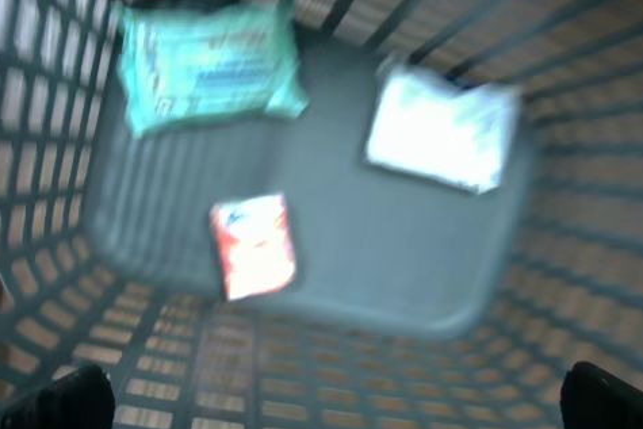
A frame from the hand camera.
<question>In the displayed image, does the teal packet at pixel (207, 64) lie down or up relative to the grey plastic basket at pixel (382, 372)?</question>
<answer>up</answer>
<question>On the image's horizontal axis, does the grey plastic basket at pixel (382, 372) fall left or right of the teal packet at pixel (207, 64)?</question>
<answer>right</answer>
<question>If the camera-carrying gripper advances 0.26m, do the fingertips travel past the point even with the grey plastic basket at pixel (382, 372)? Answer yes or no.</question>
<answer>yes</answer>
